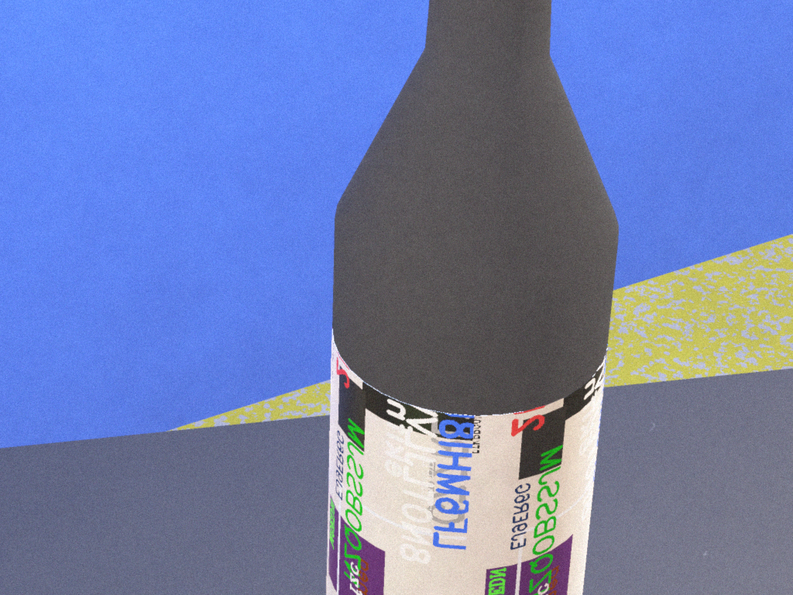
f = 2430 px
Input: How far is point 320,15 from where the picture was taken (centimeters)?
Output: 116
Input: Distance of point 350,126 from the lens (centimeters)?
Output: 121
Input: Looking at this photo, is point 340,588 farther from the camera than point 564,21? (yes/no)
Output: no
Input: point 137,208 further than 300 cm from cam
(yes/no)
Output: no
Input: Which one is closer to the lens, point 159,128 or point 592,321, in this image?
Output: point 592,321
